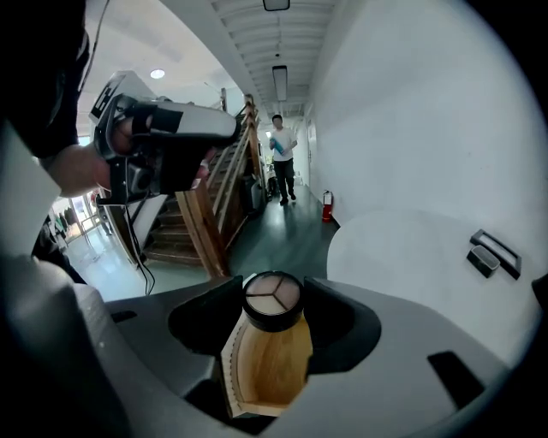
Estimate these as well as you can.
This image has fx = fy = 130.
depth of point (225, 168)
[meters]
1.5 meters
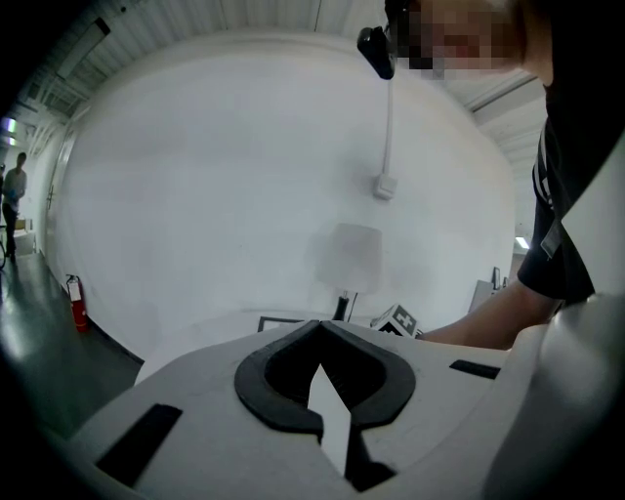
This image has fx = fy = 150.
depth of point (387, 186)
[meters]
0.6 meters
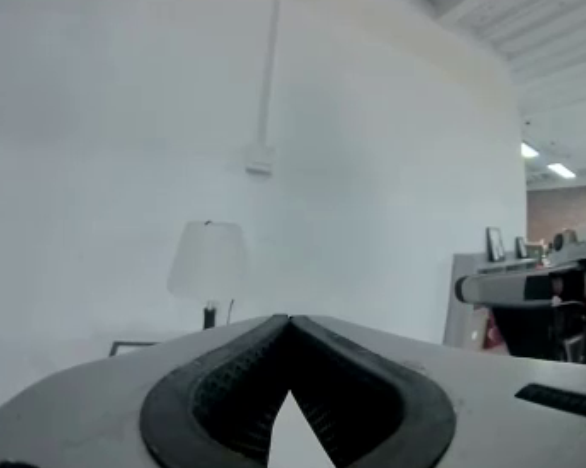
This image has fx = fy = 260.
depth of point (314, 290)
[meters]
0.9 meters
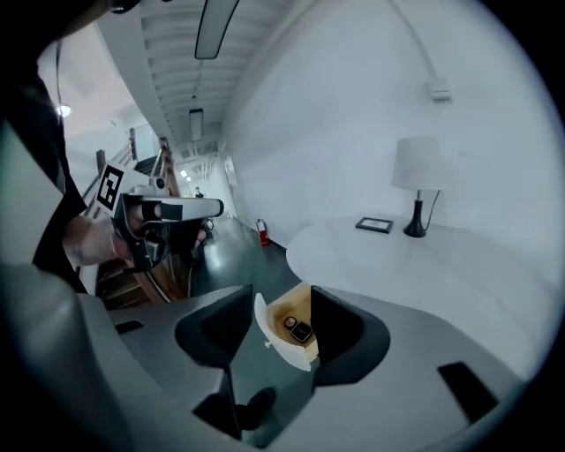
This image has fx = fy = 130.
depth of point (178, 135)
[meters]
2.5 meters
